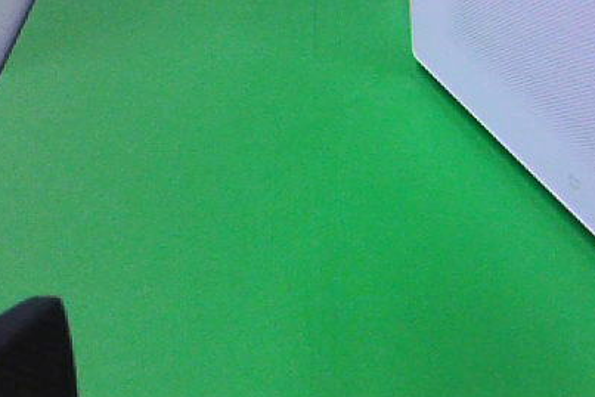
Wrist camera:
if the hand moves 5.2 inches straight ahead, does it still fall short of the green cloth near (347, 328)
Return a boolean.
True
